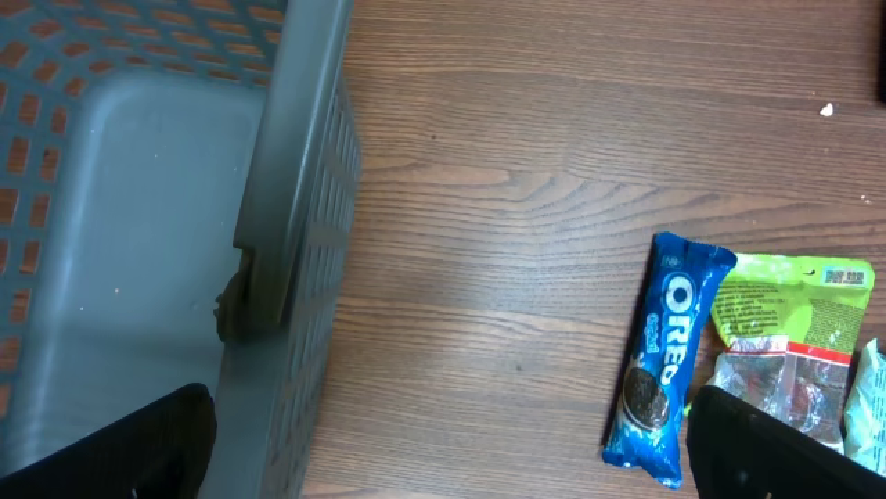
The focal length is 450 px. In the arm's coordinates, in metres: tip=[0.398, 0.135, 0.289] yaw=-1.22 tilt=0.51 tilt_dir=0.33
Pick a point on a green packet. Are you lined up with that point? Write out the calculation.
Green packet: pixel (792, 300)
Going straight down, the gripper lands at: (436, 308)
Offset right in the picture ~ 0.286 m
Offset up in the picture ~ 0.013 m
Picture right, in the arm's axes = (cos(yaw), sin(yaw)) = (cos(-1.22), sin(-1.22)) = (0.344, -0.939)
Picture up, in the arm's axes = (-sin(yaw), cos(yaw)) = (0.939, 0.344)
Move = offset right * picture right + offset up * picture up = 0.286 * (0.344, -0.939) + 0.013 * (0.939, 0.344) = (0.111, -0.264) m
Goal = tip + move = (0.398, 0.135) + (0.111, -0.264) = (0.509, -0.129) m
Distance to move = sqrt(0.111**2 + (-0.264)**2) = 0.286 m
Lined up (within 0.02 m)? 0.286 >= 0.02, so no
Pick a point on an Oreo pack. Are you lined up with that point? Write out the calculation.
Oreo pack: pixel (694, 265)
Going straight down, the gripper lands at: (436, 308)
Offset right in the picture ~ 0.205 m
Offset up in the picture ~ 0.039 m
Picture right, in the arm's axes = (cos(yaw), sin(yaw)) = (cos(-1.22), sin(-1.22)) = (0.344, -0.939)
Picture up, in the arm's axes = (-sin(yaw), cos(yaw)) = (0.939, 0.344)
Move = offset right * picture right + offset up * picture up = 0.205 * (0.344, -0.939) + 0.039 * (0.939, 0.344) = (0.107, -0.179) m
Goal = tip + move = (0.398, 0.135) + (0.107, -0.179) = (0.505, -0.044) m
Distance to move = sqrt(0.107**2 + (-0.179)**2) = 0.209 m
Lined up (within 0.02 m)? 0.209 >= 0.02, so no
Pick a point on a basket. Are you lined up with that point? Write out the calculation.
Basket: pixel (180, 144)
Going straight down, the gripper lands at: (436, 308)
Offset right in the picture ~ -0.214 m
Offset up in the picture ~ 0.133 m
Picture right, in the arm's axes = (cos(yaw), sin(yaw)) = (cos(-1.22), sin(-1.22)) = (0.344, -0.939)
Picture up, in the arm's axes = (-sin(yaw), cos(yaw)) = (0.939, 0.344)
Move = offset right * picture right + offset up * picture up = -0.214 * (0.344, -0.939) + 0.133 * (0.939, 0.344) = (0.051, 0.247) m
Goal = tip + move = (0.398, 0.135) + (0.051, 0.247) = (0.449, 0.382) m
Distance to move = sqrt(0.051**2 + 0.247**2) = 0.252 m
Lined up (within 0.02 m)? 0.252 >= 0.02, so no
